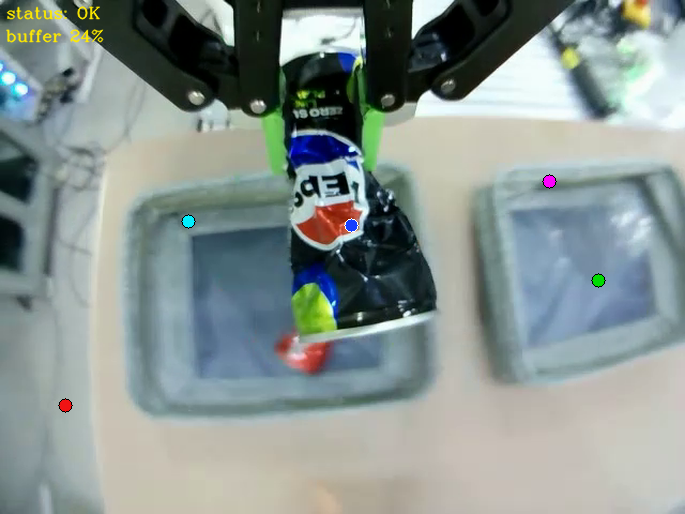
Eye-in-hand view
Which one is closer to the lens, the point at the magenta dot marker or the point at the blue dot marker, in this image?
The point at the blue dot marker.
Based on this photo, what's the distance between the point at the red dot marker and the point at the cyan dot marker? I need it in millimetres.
1367mm.
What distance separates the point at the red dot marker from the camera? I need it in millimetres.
1192mm.
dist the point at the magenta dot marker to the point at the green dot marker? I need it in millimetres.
142mm.
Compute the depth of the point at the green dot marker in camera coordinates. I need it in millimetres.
409mm.
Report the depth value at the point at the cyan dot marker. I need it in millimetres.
416mm.
